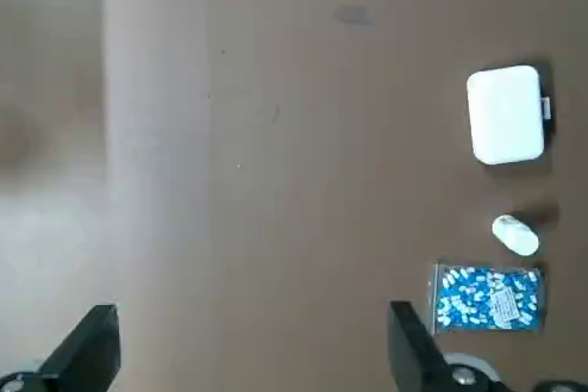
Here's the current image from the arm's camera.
(1) Depth reading at the small white box? [mm]
Solution: 514 mm.
(2) How long would the small white box be if I held it up to a ruler? [mm]
Solution: 107 mm.
